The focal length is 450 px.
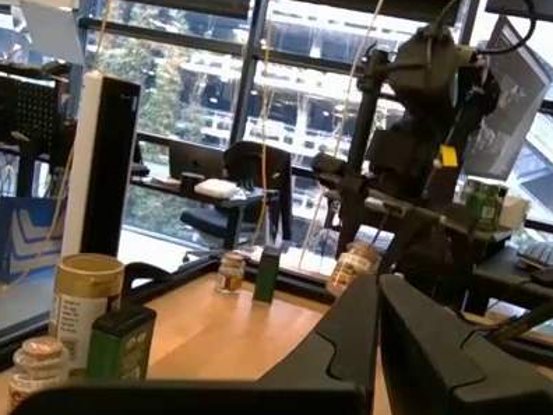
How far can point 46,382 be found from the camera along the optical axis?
0.384 m

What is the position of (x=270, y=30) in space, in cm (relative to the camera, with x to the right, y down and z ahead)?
(-3.8, -131.6, 340.5)

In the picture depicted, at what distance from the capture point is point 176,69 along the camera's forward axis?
3649 mm

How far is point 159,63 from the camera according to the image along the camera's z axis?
3.679 meters

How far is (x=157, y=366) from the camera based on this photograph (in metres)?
0.496

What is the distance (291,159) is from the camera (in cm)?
322.9

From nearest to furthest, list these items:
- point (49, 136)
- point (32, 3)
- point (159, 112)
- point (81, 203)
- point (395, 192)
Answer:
point (395, 192) → point (81, 203) → point (49, 136) → point (32, 3) → point (159, 112)

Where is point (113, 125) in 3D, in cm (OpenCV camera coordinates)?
(-47.9, -24.5, 140.8)

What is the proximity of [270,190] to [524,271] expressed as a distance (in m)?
2.064

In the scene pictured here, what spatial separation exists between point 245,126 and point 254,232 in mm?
1106

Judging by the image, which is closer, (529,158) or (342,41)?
(529,158)

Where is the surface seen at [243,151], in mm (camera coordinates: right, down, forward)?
(-212, -375, 3102)

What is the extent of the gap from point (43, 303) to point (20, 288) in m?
0.257

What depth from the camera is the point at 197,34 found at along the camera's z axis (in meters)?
3.566

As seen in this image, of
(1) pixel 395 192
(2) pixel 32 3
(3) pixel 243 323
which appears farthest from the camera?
(2) pixel 32 3

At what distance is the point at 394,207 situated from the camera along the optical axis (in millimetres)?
446

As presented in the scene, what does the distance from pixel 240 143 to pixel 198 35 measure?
988 mm

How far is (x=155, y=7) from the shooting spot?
3.619 m

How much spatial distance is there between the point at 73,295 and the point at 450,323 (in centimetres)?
41.5

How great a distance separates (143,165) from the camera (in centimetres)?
250.8

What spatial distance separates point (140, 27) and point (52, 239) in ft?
6.024

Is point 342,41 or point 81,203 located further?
point 342,41

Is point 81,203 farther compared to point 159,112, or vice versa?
point 159,112
